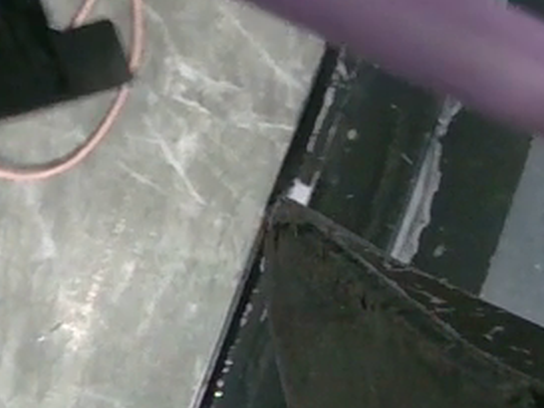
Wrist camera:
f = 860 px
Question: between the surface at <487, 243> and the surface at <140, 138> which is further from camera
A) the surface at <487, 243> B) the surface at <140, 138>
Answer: A

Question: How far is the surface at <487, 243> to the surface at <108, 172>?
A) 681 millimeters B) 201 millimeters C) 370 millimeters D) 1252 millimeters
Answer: B

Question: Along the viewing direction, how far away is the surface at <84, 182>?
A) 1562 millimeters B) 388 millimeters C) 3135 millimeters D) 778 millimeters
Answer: B

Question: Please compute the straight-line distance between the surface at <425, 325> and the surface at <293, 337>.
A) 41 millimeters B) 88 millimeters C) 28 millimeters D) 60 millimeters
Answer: A

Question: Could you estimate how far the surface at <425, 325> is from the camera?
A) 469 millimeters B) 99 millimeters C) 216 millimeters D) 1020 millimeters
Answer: B

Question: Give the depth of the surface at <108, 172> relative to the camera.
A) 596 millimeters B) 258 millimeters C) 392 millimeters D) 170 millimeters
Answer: C

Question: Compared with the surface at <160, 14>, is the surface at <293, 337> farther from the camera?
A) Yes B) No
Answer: B

